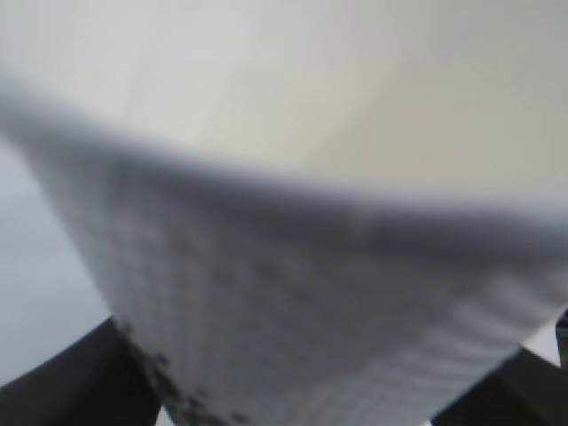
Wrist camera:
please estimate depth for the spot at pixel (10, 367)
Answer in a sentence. I'd estimate 0.239 m.
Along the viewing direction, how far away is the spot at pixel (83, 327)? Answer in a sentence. It's 0.270 m away.
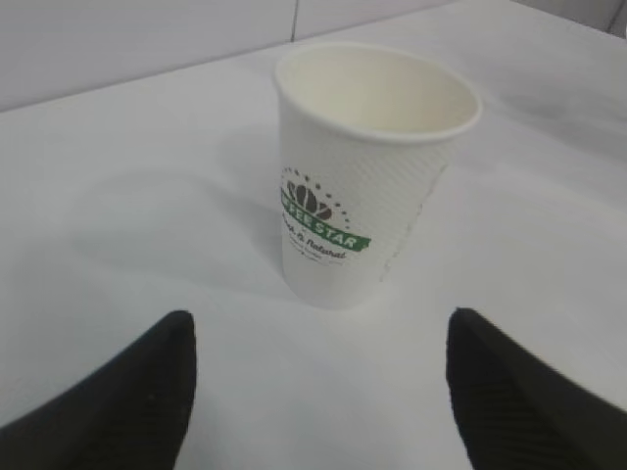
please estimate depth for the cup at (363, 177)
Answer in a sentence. I'd estimate 0.188 m.
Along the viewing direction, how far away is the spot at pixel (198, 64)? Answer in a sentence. It's 0.491 m away.
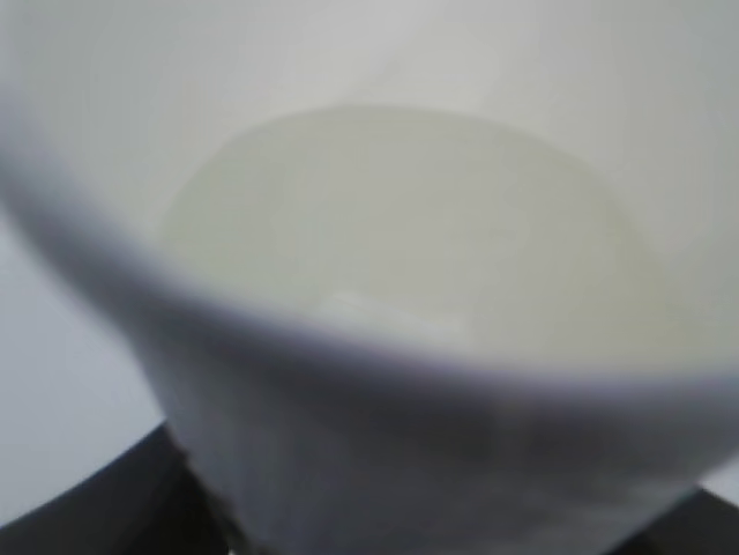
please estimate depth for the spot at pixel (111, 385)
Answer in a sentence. I'd estimate 0.206 m.
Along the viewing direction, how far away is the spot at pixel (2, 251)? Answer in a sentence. It's 0.247 m away.
